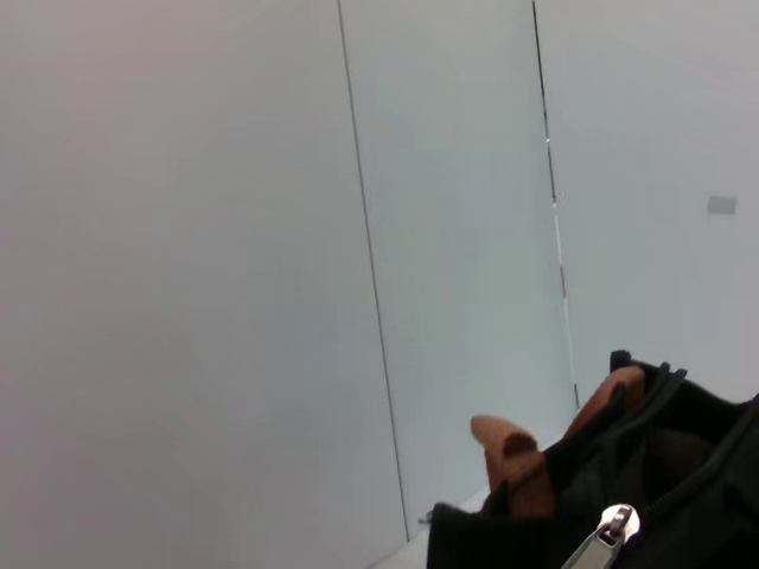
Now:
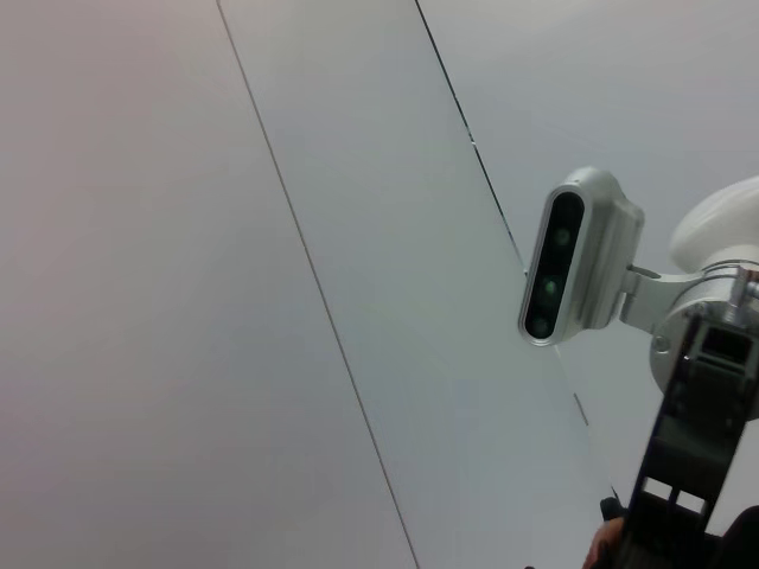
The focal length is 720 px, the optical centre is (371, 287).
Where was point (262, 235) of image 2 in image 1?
[302, 17]
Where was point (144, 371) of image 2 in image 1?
[162, 130]
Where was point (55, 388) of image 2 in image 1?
[70, 122]
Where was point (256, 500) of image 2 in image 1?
[253, 290]
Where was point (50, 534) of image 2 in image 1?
[49, 270]
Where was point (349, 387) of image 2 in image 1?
[358, 203]
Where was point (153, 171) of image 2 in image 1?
out of view
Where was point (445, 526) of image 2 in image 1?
[418, 357]
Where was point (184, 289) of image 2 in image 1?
[214, 54]
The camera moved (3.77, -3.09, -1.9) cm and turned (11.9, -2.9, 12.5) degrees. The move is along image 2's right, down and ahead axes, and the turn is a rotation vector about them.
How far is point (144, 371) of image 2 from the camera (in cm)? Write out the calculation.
Match in image 1: (162, 130)
Lens distortion: small
Without the rotation = (162, 130) rotated by (-11.9, 2.9, -12.5) degrees = (192, 325)
Disparity in x = 192 - 144 = 48 px
Pixels from centre = 192 - 371 = -179 px
Depth = (focal length * move right - pixels from centre * move ahead) / disparity = (720 * 3.77 - (-179) * (-1.9)) / 48 = (2714.4 - 340.1) / 48 = 2374.3 / 48 = 49.5 cm
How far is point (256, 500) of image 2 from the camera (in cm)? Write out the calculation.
Match in image 1: (253, 290)
Lens distortion: small
Without the rotation = (253, 290) rotated by (-11.9, 2.9, -12.5) degrees = (307, 462)
Disparity in x = 307 - 256 = 51 px
Pixels from centre = 307 - 371 = -64 px
Depth = (focal length * move right - pixels from centre * move ahead) / disparity = (720 * 3.77 - (-64) * (-1.9)) / 51 = (2714.4 - 121.6) / 51 = 2592.8 / 51 = 50.8 cm
